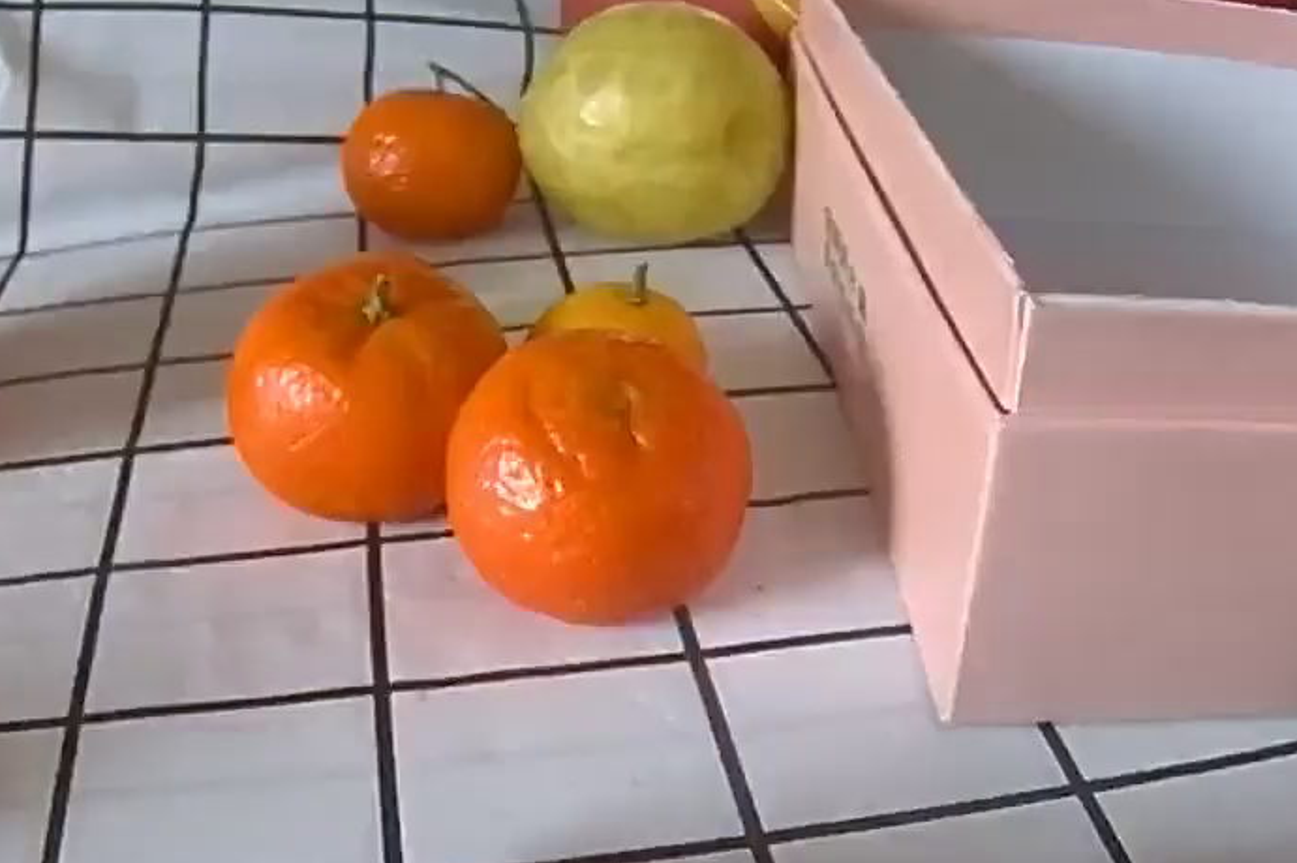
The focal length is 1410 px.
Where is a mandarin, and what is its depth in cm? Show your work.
Location: (599, 464)
Endpoints: (447, 477), (749, 477)
Span in the image = 749 - 447 = 302 px
Real span: about 4.5 cm
Depth = focal length * real span / span in the image = 1410 * 4.5 / 302 = 21.0 cm
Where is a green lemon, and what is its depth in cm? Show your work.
Location: (661, 117)
Endpoints: (518, 121), (787, 121)
Span in the image = 787 - 518 = 269 px
Real span: about 6.3 cm
Depth = focal length * real span / span in the image = 1410 * 6.3 / 269 = 33.0 cm
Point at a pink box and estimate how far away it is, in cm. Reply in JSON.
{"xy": [1224, 329], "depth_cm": 16.3}
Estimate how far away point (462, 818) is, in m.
0.188
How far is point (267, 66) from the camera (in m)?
0.367
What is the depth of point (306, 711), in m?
0.205
